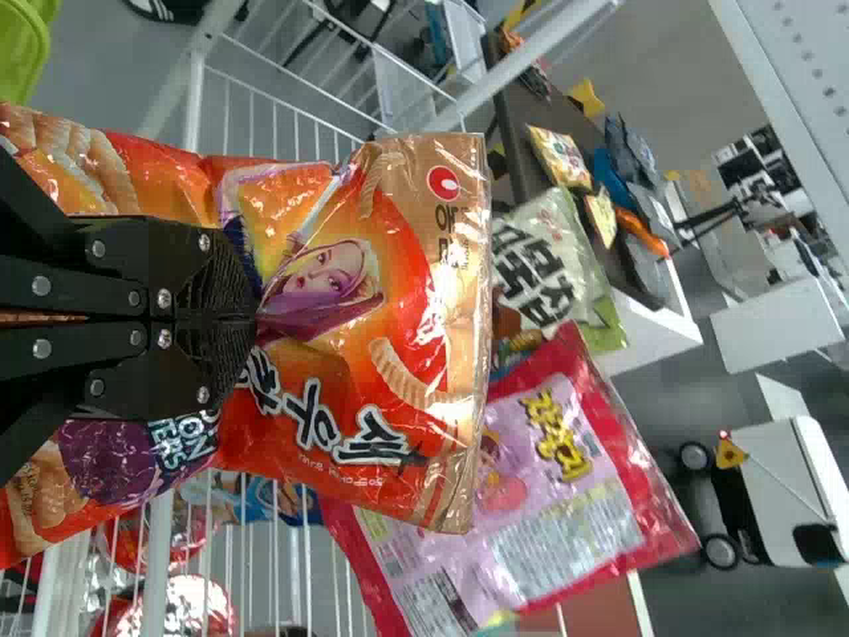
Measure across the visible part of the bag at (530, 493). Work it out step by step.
Real span ≈ 22.4 cm
Edges: (361, 590), (637, 433)
Span in pixels = √((637 - 361)² + (590 - 433)²) = 318 px
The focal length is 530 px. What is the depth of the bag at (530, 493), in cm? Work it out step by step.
Depth = focal length · real span / span in pixels = 530 · 22.4 / 318 = 37.3 cm
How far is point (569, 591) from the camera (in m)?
0.362
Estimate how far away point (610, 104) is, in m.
2.047
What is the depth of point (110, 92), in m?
1.471
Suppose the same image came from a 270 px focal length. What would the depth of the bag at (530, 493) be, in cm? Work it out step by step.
Depth = focal length · real span / span in pixels = 270 · 22.4 / 318 = 19.0 cm
